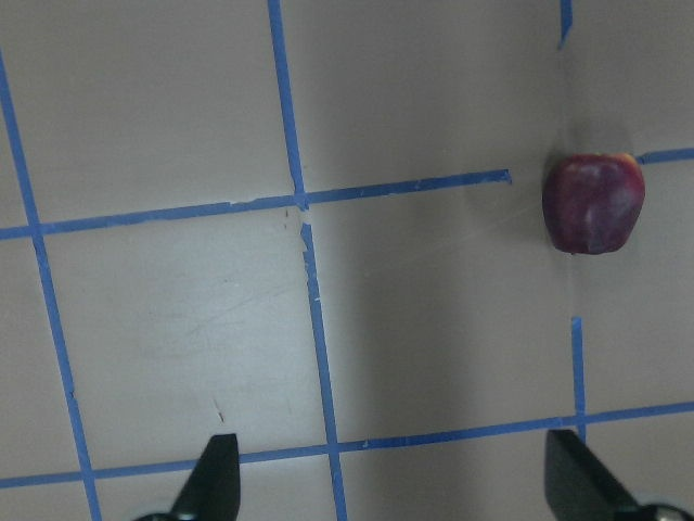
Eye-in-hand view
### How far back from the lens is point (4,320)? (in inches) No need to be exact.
18

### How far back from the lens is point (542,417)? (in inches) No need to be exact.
19

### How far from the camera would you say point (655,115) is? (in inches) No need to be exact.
17

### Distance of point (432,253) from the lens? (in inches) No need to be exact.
18

